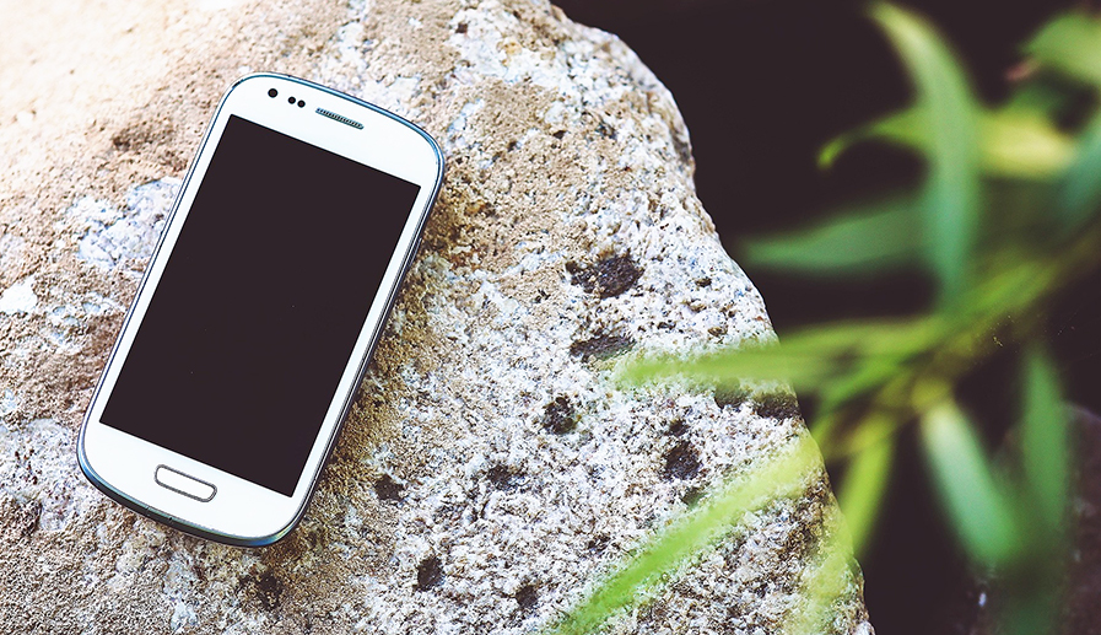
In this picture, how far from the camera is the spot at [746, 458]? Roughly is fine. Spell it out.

Twenty-eight centimetres

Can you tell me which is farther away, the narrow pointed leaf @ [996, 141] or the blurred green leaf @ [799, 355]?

The narrow pointed leaf

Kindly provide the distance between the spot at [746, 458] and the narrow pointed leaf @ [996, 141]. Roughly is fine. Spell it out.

Ten centimetres

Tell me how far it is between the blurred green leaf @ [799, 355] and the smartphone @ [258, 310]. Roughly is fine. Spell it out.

Fourteen centimetres

